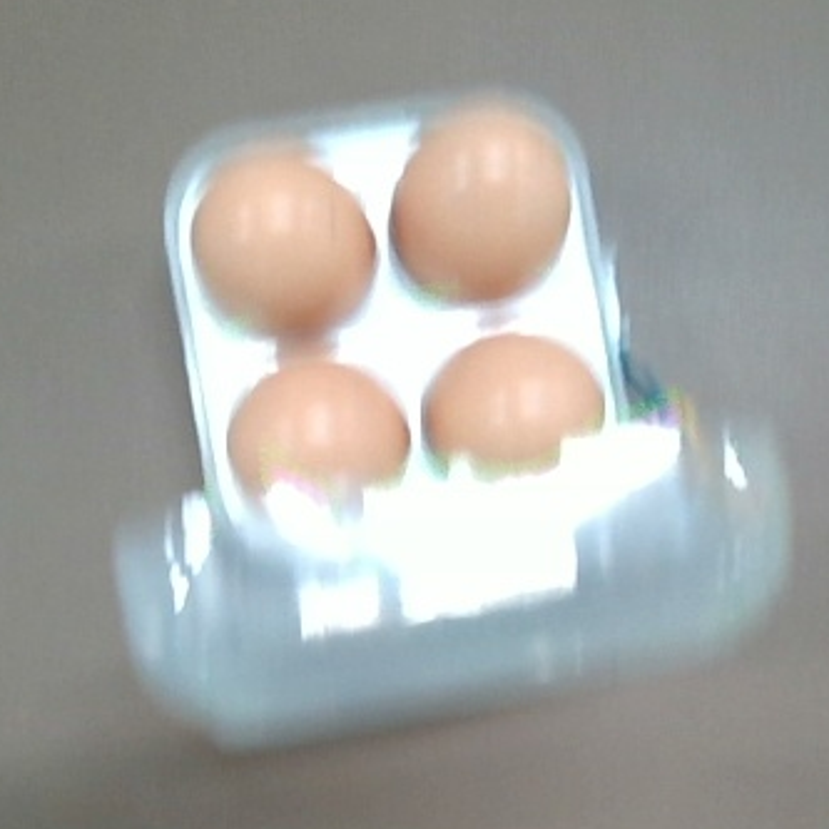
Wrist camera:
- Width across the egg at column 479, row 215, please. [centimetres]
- 3.8cm
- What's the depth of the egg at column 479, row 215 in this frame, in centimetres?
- 20.9cm
